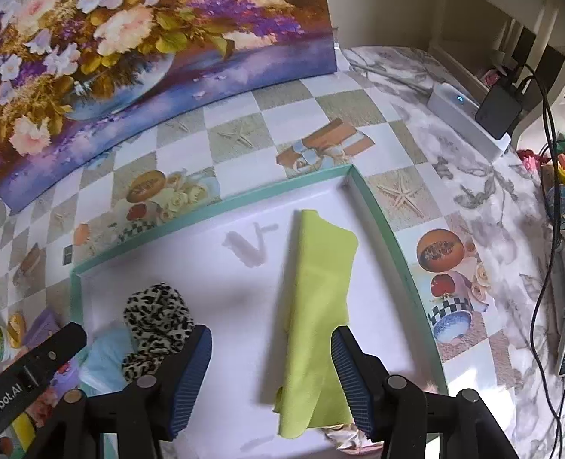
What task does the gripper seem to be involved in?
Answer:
It seems to be handling or sorting pieces of cloth in a tray.
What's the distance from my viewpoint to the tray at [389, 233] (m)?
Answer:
0.193 metres
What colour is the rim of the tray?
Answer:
Muted green
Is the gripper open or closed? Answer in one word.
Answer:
Open
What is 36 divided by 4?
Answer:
36 divided by 4 is 9.
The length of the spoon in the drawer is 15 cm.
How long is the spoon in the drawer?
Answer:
The spoon in the drawer is 15 cm long.
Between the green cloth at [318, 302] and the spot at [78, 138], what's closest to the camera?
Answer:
the green cloth at [318, 302]
